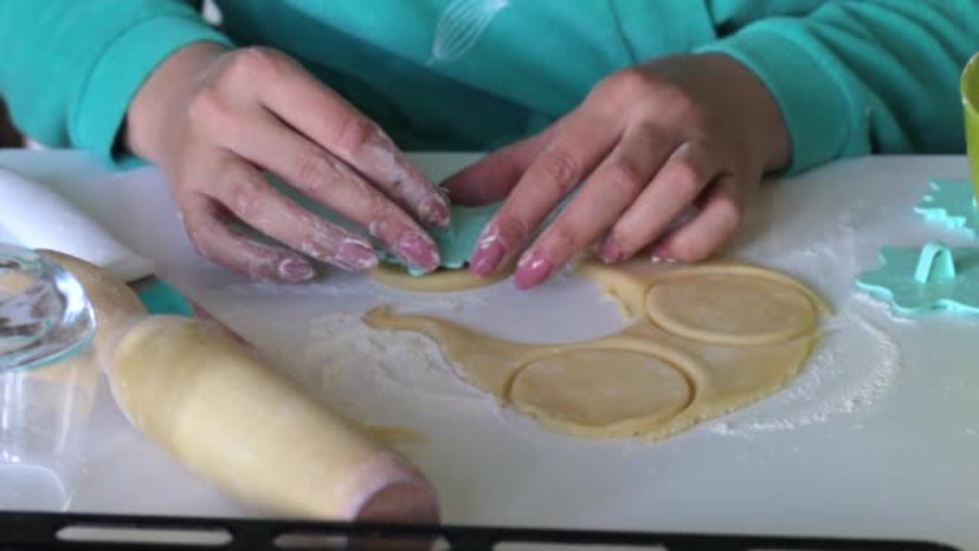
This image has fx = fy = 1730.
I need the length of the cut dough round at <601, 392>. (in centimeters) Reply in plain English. Maybe 8.5 cm.
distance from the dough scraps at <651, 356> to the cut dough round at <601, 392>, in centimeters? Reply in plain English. Somewhere around 4.5 cm.
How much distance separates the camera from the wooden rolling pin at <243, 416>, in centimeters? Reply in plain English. It's roughly 70.0 cm from the lens.
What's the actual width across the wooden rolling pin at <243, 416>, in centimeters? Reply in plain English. Maybe 5.2 cm.
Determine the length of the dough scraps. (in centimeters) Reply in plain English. around 21.8 cm
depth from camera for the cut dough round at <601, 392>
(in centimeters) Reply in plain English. Close to 80.6 cm.
